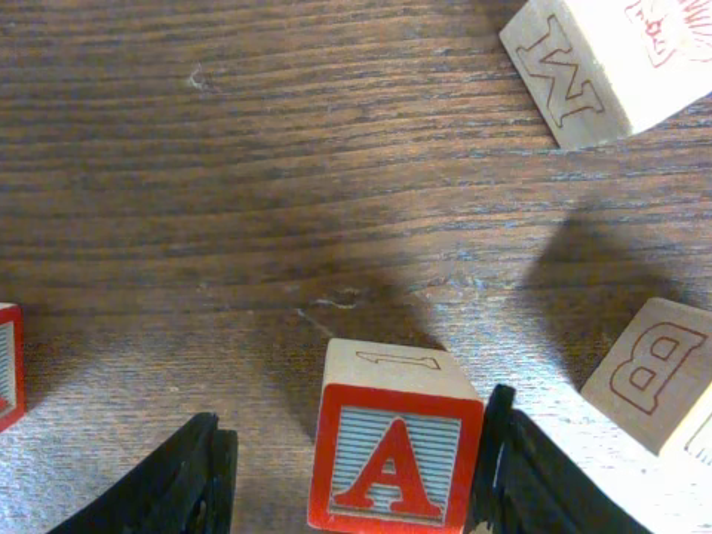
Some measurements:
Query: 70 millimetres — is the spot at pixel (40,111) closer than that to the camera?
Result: Nope.
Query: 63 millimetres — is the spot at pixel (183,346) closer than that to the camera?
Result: Nope.
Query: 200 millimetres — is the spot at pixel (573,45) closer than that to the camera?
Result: Yep.
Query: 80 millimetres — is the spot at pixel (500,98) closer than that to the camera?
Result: Nope.
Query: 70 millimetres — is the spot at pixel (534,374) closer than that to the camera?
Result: Nope.
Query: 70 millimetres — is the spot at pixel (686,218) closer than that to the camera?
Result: Nope.
